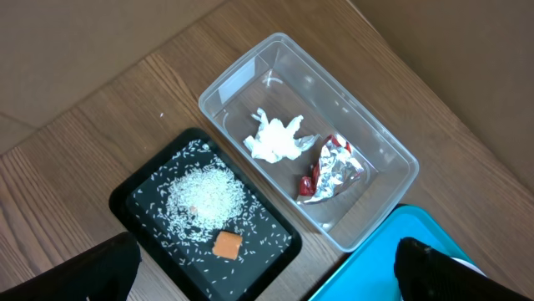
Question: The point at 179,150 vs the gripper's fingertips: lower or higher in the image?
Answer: higher

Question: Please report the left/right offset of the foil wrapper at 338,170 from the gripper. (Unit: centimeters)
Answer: 11.5 cm right

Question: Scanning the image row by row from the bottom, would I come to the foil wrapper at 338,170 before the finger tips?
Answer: no

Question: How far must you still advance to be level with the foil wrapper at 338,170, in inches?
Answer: approx. 12.3 in

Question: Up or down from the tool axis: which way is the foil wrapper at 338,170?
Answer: down

